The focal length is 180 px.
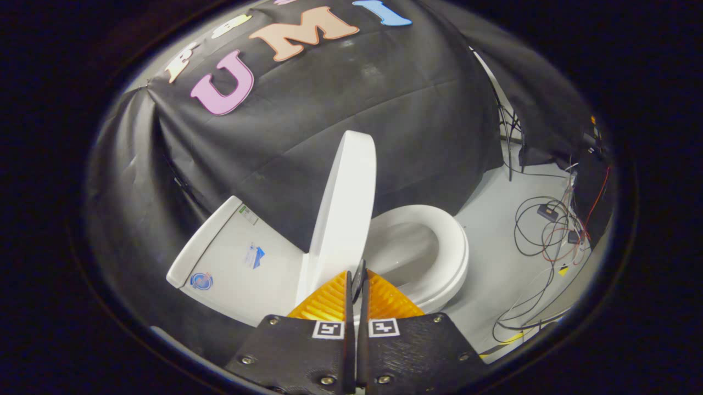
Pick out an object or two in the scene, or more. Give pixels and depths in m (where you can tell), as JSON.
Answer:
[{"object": "seat ring", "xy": [445, 247]}, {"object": "tank", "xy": [236, 258], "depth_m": 0.344}, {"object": "floor", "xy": [494, 274], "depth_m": 0.454}, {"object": "toilet lid", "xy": [345, 208], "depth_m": 0.137}, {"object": "cables", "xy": [541, 230]}]

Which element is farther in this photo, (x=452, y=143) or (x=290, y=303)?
(x=452, y=143)

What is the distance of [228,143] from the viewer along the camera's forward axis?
0.57 meters

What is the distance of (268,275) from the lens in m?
0.40

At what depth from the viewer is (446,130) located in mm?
596

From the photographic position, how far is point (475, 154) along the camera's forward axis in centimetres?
66.3

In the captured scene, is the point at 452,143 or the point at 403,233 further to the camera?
the point at 452,143

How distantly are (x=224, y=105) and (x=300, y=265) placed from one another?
797 mm

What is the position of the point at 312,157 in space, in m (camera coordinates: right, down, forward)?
(-0.171, -0.210, 0.658)

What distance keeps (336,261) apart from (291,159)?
626 mm

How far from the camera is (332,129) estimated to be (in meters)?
0.60

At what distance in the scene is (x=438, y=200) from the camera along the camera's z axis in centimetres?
78.0

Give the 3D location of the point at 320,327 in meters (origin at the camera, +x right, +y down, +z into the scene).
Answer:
(-0.016, 0.064, 0.062)

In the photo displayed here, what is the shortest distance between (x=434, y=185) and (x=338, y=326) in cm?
77.4

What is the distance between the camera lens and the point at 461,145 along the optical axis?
63.2 centimetres

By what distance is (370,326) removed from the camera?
2.53 inches

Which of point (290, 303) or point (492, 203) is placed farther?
point (492, 203)

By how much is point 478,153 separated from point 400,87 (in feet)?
1.58
